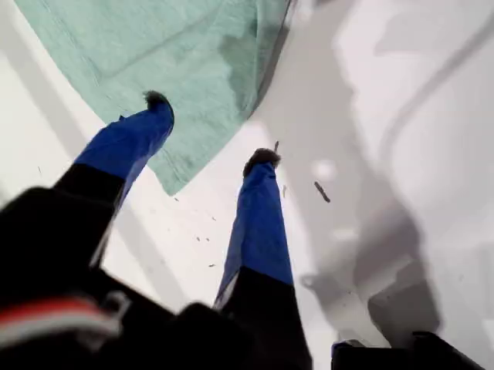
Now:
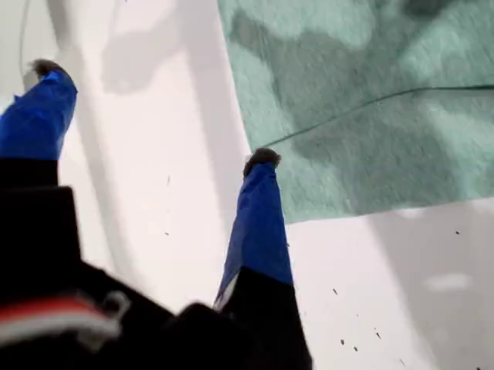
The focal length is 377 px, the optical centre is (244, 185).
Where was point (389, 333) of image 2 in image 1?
[203, 190]
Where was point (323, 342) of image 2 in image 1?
[177, 229]
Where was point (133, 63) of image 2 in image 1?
out of view
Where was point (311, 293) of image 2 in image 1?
[148, 190]
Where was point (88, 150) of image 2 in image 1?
out of view
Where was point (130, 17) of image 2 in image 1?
out of view
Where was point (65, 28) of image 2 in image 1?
out of view
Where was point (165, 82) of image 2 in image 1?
out of view
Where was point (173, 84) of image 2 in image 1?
out of view
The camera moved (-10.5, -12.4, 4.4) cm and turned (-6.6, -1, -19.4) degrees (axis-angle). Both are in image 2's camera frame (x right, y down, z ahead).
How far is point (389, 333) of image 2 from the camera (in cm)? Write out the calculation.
Match in image 1: (203, 190)
Lens distortion: small
With the camera's turn undone = (203, 190) rotated by (6.6, 1, 19.4) degrees = (217, 134)
Disparity in y = 134 - 333 = -199 px
Pixels from centre = 134 - 185 = -51 px
Depth = (focal length * move down - pixels from centre * move ahead) / disparity = (377 * (-12.4) - (-51) * 4.4) / (-199) = (-4674.8 - (-224.4)) / (-199) = -4450.4 / (-199) = 22.4 cm
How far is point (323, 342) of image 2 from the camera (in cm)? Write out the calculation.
Match in image 1: (177, 229)
Lens distortion: small
With the camera's turn undone = (177, 229) rotated by (6.6, 1, 19.4) degrees = (180, 163)
Disparity in y = 163 - 342 = -179 px
Pixels from centre = 163 - 185 = -22 px
Depth = (focal length * move down - pixels from centre * move ahead) / disparity = (377 * (-12.4) - (-22) * 4.4) / (-179) = (-4674.8 - (-96.8)) / (-179) = -4578 / (-179) = 25.6 cm
